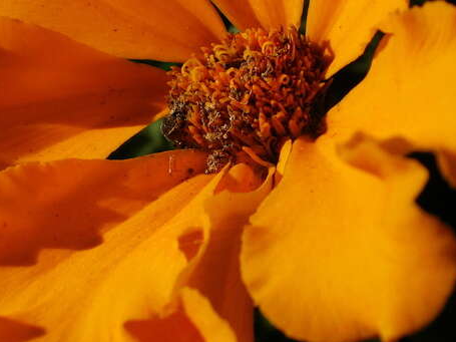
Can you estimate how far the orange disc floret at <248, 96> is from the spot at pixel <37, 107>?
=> approximately 1.8 centimetres
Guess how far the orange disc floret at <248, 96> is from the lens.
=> approximately 12.6 centimetres
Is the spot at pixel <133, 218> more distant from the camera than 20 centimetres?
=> no
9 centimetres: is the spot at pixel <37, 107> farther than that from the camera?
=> yes
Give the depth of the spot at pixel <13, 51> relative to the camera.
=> approximately 12.3 centimetres
